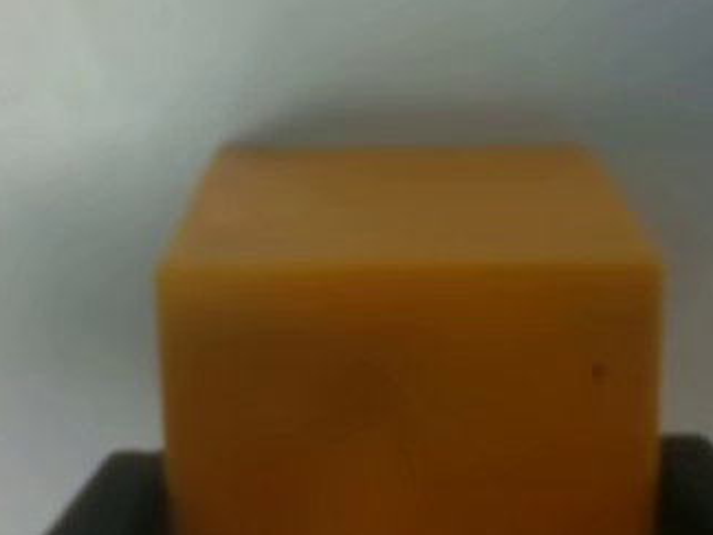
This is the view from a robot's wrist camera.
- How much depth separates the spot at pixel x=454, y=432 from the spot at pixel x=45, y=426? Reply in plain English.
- Depth difference is 3.0 cm.
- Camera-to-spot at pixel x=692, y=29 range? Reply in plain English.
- Estimated at 13.3 cm.
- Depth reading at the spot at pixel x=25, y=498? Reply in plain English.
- Somewhere near 15.0 cm.
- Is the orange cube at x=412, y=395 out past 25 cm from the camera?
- No.
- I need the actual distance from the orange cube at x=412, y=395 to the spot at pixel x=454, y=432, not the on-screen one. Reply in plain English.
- Roughly 0.5 cm.
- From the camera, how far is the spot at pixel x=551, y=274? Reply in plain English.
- I'd estimate 11.4 cm.
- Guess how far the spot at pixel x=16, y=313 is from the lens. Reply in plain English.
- The spot at pixel x=16, y=313 sits about 14.3 cm away.
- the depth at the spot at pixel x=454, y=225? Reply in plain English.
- 12.2 cm or so.
